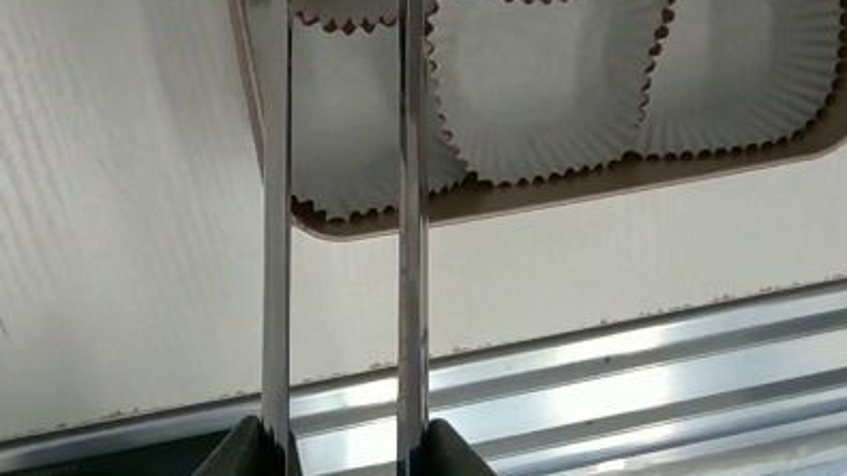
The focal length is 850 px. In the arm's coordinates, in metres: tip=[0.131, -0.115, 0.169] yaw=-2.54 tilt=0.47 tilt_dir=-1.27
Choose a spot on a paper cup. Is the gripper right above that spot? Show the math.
Paper cup: pixel (539, 80)
Spot straight below the gripper: (279, 198)
Offset right in the image ≈ 0.084 m
Offset up in the image ≈ 0.041 m
Image right, in the arm's axes = (cos(yaw), sin(yaw)) = (cos(-2.54), sin(-2.54)) = (-0.824, -0.566)
Image up, in the arm's axes = (-sin(yaw), cos(yaw)) = (0.566, -0.824)
Move = offset right × image right + offset up × image up = 0.084 × (-0.824, -0.566) + 0.041 × (0.566, -0.824) = (-0.046, -0.081) m
Goal = tip + move = (0.131, -0.115) + (-0.046, -0.081) = (0.085, -0.196) m
Length of the move = √((-0.046)² + (-0.081)²) = 0.093 m
Lined up (within 0.02 m)? 0.093 ≥ 0.02, so no
